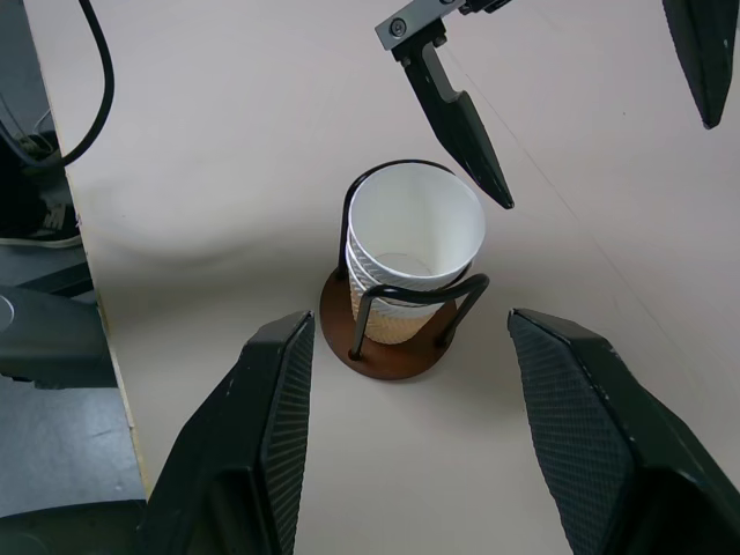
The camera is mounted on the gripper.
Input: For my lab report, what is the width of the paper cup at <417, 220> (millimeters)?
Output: 73 mm
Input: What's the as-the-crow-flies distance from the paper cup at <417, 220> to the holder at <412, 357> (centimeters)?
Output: 10.3 cm
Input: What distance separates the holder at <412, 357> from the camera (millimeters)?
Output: 318 mm
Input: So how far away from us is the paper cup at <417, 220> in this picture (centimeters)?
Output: 26.7 cm
